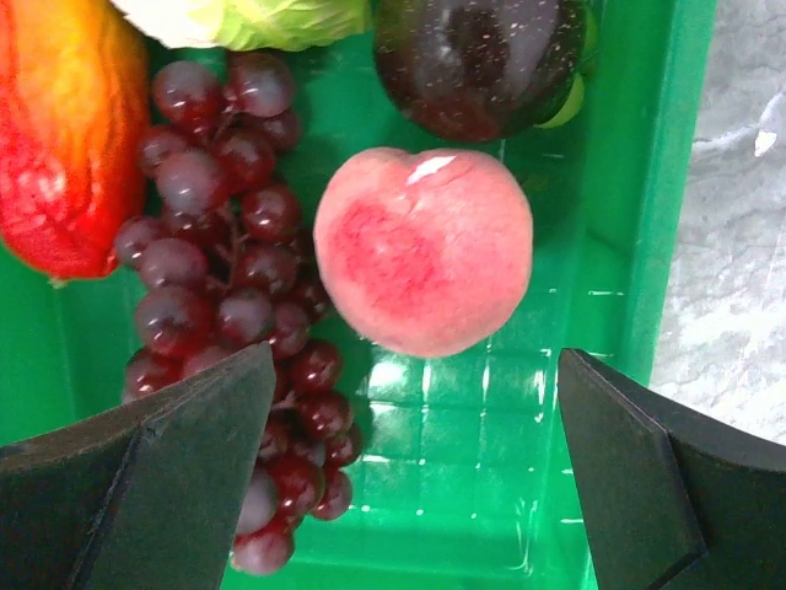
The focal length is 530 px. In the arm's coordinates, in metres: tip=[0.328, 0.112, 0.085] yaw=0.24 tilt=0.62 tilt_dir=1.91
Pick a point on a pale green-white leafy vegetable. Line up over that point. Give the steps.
Pale green-white leafy vegetable: pixel (243, 25)
Where the gripper would land: (418, 347)
Error right in the image ≈ -0.053 m
Error up in the image ≈ 0.092 m
Image right, in the arm's axes = (cos(yaw), sin(yaw)) = (cos(0.24), sin(0.24)) = (0.971, 0.238)
Image up, in the arm's axes = (-sin(yaw), cos(yaw)) = (-0.238, 0.971)
Move = error right * image right + error up * image up = -0.053 * (0.971, 0.238) + 0.092 * (-0.238, 0.971) = (-0.073, 0.077) m
Goal = tip + move = (0.328, 0.112) + (-0.073, 0.077) = (0.255, 0.189) m
Distance to move = sqrt((-0.073)^2 + 0.077^2) = 0.106 m
Lined up before the move (within 0.02 m)? 0.106 >= 0.02, so no
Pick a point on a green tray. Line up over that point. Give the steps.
Green tray: pixel (463, 516)
Where the gripper would land: (418, 347)
Error right in the image ≈ 0.013 m
Error up in the image ≈ -0.110 m
Image right, in the arm's axes = (cos(yaw), sin(yaw)) = (cos(0.24), sin(0.24)) = (0.971, 0.238)
Image up, in the arm's axes = (-sin(yaw), cos(yaw)) = (-0.238, 0.971)
Move = error right * image right + error up * image up = 0.013 * (0.971, 0.238) + (-0.110) * (-0.238, 0.971) = (0.039, -0.104) m
Goal = tip + move = (0.328, 0.112) + (0.039, -0.104) = (0.367, 0.008) m
Distance to move = sqrt(0.039^2 + (-0.104)^2) = 0.111 m
Lined up before the move (within 0.02 m)? 0.111 >= 0.02, so no
